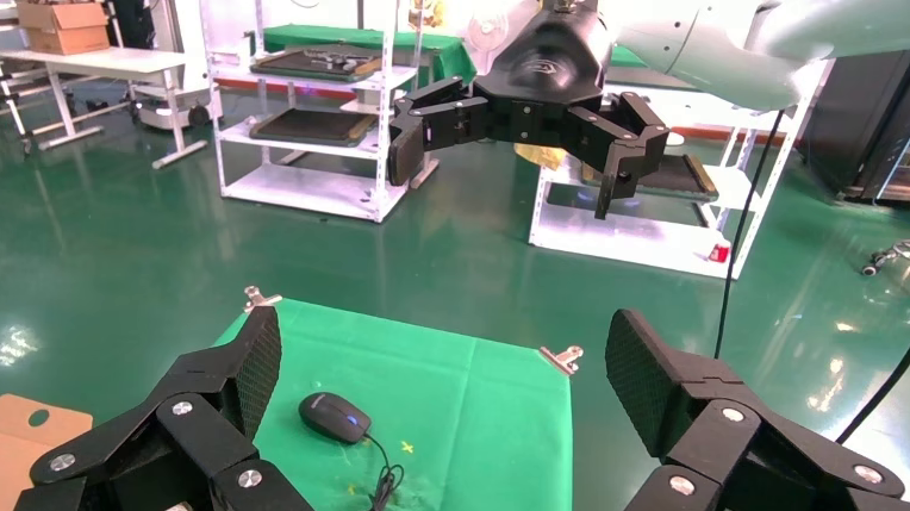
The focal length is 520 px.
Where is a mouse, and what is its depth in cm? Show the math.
Location: (331, 416)
Edges: (325, 435), (343, 398)
Size in pixels = √((343 - 325)² + (435 - 398)²) = 41 px
Actual size ≈ 5.3 cm
Distance from the camera = focal length · actual size / size in pixels = 520 · 5.3 / 41 = 67.2 cm
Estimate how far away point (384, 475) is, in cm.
66.0
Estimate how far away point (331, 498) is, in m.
0.632
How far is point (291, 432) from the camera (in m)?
0.711
